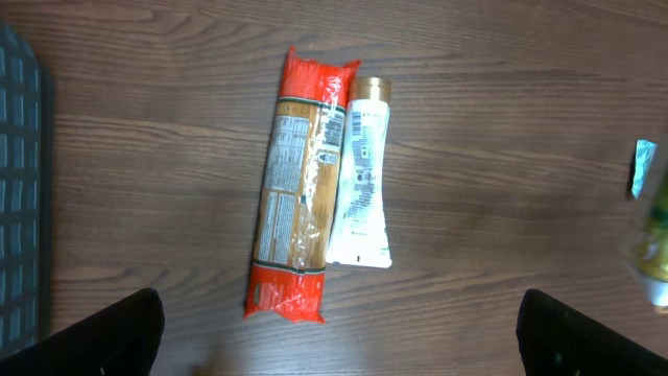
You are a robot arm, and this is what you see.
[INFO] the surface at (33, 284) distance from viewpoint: 31.7 cm.
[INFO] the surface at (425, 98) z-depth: 42.7 cm.
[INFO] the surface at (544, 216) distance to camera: 46.0 cm.
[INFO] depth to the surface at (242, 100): 38.7 cm.
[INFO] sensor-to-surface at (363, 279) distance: 41.6 cm.
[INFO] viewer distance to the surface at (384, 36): 41.7 cm.
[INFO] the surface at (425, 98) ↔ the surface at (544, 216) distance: 23.2 cm.
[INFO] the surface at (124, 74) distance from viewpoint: 36.5 cm.
